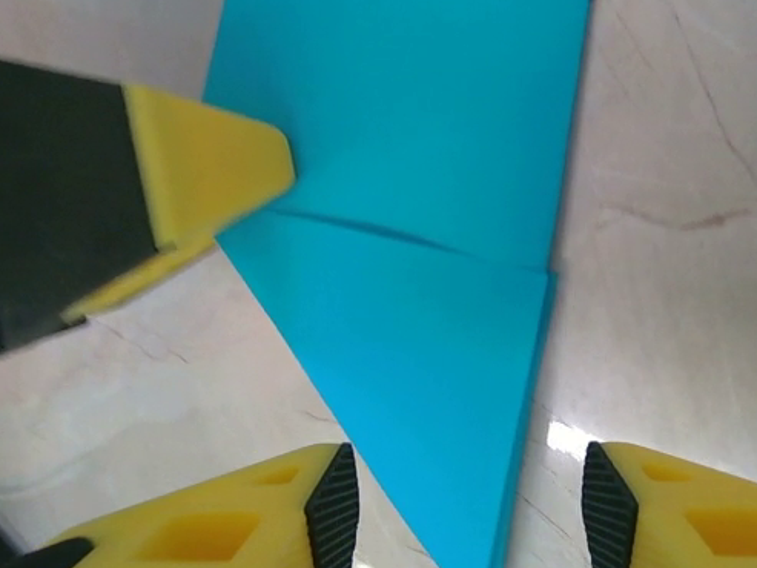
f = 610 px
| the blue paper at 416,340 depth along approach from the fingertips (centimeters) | 6 |
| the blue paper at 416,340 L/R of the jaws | left |
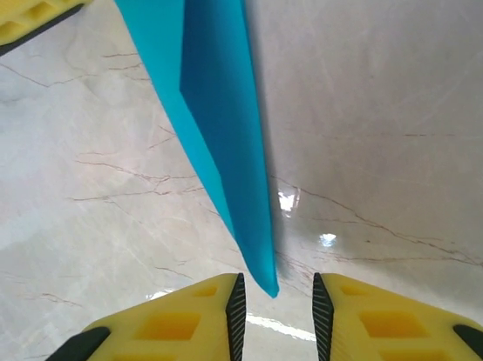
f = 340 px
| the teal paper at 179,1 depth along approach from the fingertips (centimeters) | 4 |
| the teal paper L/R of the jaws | left |
